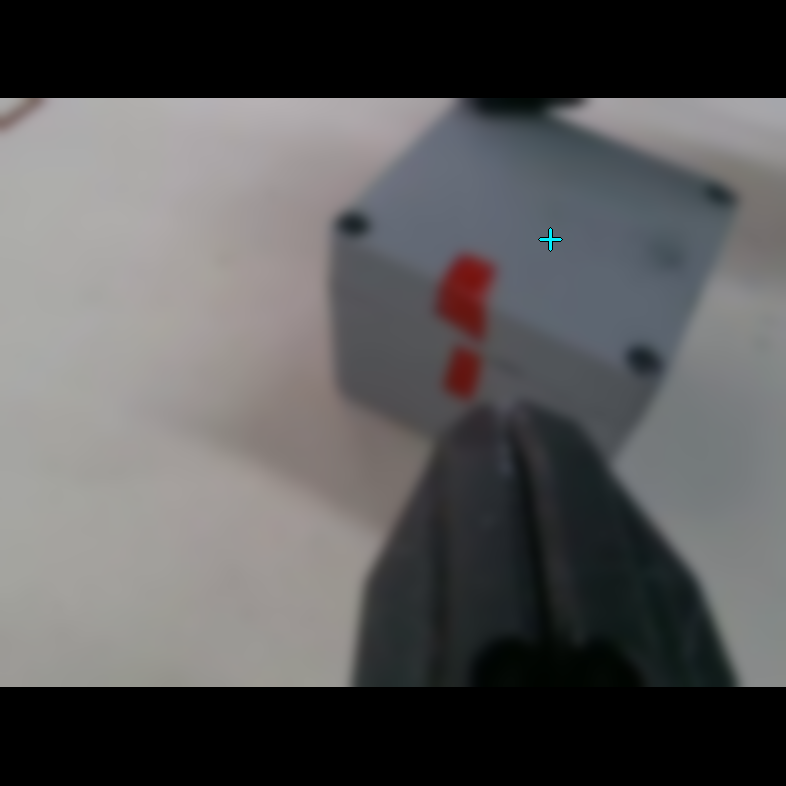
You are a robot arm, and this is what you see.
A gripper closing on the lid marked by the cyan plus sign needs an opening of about 7.4cm.
